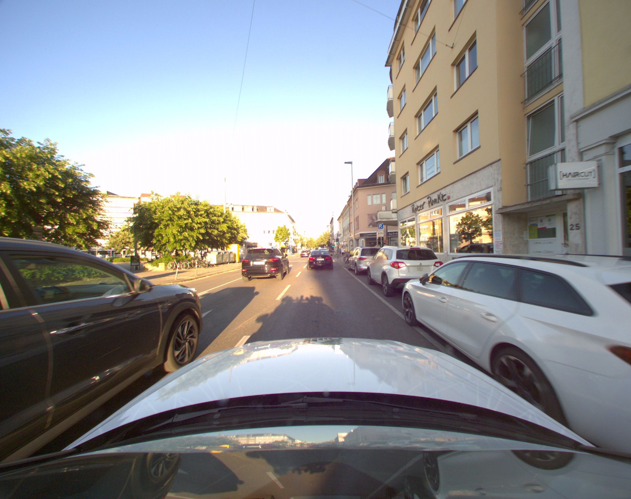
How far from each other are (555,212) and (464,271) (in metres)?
7.04

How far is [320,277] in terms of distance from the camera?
12.7m

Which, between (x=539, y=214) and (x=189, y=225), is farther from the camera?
(x=189, y=225)

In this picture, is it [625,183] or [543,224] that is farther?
[543,224]

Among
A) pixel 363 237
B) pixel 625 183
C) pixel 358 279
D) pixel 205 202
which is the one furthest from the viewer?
pixel 363 237

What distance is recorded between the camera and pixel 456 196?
1115cm

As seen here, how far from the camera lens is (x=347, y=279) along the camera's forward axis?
38.0ft

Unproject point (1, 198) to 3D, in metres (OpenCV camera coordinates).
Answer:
(-13.90, -2.14, 10.32)

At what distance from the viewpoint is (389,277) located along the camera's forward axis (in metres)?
7.10

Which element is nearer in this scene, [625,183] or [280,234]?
[625,183]

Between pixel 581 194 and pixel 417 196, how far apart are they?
9.90 m

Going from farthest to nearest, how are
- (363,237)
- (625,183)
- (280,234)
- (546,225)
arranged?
(280,234) → (363,237) → (546,225) → (625,183)

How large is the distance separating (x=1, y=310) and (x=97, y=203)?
18371 mm

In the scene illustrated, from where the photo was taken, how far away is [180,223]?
20.9 metres

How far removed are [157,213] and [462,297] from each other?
2239cm

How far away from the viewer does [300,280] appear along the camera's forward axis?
1163 centimetres

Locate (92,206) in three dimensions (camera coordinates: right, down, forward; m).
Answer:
(-14.76, -2.64, 15.30)

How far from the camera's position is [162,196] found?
21.1 meters

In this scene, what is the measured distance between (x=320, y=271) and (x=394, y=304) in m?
9.83

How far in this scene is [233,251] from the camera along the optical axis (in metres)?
30.7

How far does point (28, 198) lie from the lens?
38.1 feet

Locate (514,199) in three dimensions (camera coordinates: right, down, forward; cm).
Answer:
(686, -170, 831)

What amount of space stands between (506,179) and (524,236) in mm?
2062
